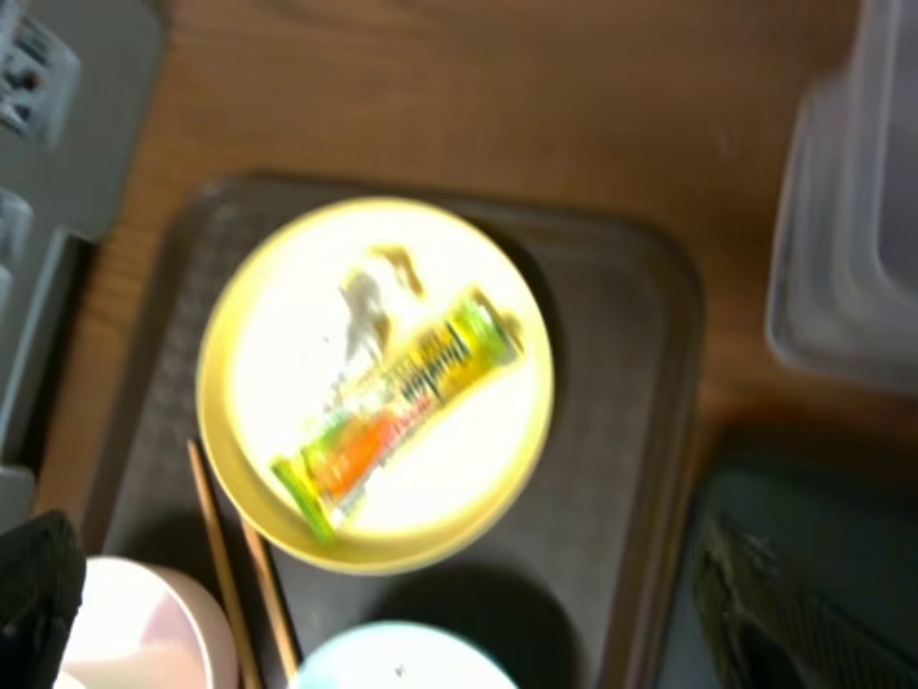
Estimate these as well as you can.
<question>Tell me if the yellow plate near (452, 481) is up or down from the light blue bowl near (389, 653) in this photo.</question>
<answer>up</answer>
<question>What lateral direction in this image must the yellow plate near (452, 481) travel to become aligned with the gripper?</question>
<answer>left</answer>
